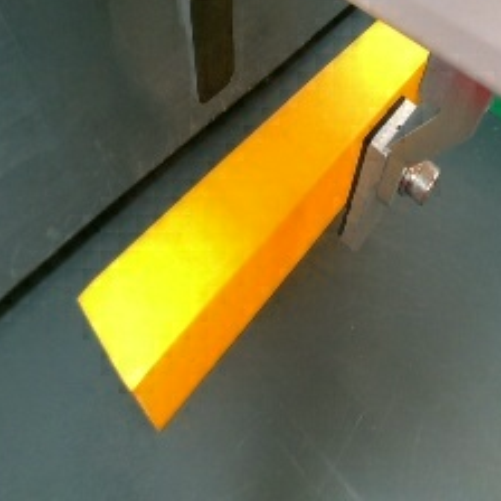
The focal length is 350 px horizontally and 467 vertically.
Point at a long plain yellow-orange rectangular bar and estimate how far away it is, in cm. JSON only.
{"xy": [173, 303], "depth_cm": 12.4}
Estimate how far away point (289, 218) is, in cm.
14.4
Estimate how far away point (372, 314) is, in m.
0.158
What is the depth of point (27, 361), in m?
0.155
